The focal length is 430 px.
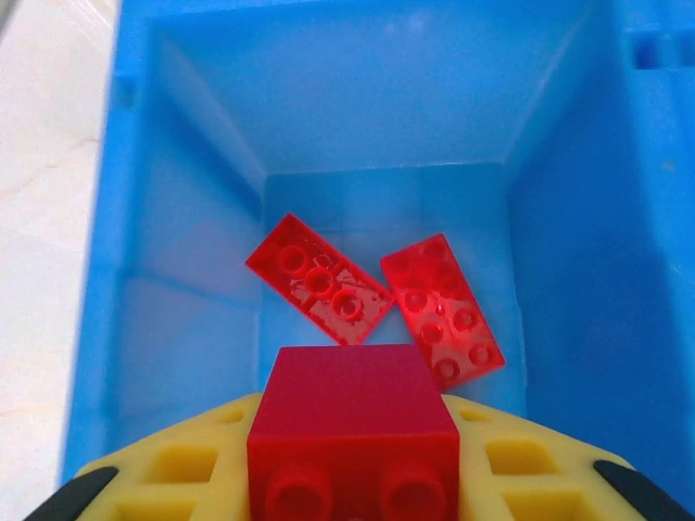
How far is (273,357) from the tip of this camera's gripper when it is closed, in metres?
0.120

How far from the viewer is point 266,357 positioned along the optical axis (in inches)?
8.16

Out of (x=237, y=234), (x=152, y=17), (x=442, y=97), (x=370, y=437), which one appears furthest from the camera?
(x=237, y=234)

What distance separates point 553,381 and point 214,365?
0.129 m

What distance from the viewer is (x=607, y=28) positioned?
114 mm

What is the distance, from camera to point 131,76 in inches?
4.85

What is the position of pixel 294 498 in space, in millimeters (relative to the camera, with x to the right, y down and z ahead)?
(-8, 34, 60)

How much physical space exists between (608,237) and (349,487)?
0.101m

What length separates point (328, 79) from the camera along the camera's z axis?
0.154 m

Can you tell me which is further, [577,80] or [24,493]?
[24,493]

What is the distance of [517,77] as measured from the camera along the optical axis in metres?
0.151

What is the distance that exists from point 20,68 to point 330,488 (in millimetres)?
330

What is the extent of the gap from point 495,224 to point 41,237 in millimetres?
248

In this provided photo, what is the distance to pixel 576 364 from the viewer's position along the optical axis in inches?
5.57

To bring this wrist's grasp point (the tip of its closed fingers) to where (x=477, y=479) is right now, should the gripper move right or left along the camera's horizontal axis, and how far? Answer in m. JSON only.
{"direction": "right", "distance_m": 0.016}

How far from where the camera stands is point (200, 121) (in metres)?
0.155

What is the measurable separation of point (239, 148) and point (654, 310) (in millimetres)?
163

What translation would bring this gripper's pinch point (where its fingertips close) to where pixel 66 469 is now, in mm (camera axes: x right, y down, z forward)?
(-68, 14, 6)

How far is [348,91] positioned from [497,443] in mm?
133

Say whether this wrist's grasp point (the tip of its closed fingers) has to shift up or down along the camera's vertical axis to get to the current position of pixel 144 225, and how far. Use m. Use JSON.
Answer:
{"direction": "up", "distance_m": 0.045}

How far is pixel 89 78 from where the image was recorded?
0.261 meters

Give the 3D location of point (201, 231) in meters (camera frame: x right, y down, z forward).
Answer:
(-0.053, -0.010, 0.155)

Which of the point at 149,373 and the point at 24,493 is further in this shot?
the point at 24,493

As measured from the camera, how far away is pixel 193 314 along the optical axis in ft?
0.482

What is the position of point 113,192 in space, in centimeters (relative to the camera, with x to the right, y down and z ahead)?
(-6.4, -1.8, 11.6)

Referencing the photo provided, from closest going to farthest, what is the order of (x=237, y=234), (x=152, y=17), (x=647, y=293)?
(x=647, y=293)
(x=152, y=17)
(x=237, y=234)

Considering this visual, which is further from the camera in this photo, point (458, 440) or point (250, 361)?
point (250, 361)
